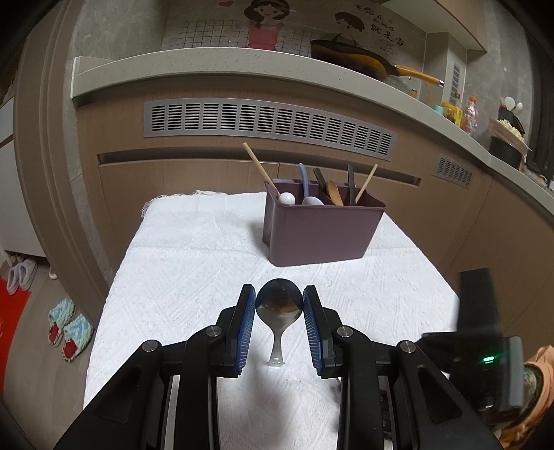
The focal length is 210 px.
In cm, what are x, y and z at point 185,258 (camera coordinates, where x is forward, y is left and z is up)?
(30.1, 14.0, -3.6)

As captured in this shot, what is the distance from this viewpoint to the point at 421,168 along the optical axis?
506 mm

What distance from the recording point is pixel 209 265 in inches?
11.72

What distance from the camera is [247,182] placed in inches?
18.31

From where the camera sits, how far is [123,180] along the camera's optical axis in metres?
0.395

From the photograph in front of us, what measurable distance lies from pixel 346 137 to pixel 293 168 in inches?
5.66

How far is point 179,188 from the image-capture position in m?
0.440

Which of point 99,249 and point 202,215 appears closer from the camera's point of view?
point 202,215

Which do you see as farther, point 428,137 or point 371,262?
point 428,137

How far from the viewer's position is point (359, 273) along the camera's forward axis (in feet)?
1.085

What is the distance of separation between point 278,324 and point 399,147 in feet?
1.802

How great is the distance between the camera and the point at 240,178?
0.457 m

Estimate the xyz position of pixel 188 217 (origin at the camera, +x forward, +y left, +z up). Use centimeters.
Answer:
(38.6, 17.4, 3.2)

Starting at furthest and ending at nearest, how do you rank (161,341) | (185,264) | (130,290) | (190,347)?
1. (185,264)
2. (130,290)
3. (161,341)
4. (190,347)

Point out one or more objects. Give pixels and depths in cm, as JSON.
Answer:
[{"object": "round metal spoon", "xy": [279, 308], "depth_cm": 11.1}, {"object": "white textured cloth", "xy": [194, 270], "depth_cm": 28.5}, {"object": "maroon utensil holder", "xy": [320, 230], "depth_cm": 29.8}]

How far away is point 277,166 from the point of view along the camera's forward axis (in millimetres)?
457

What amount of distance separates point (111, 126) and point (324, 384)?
1.934ft

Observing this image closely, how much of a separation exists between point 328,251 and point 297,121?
0.901ft
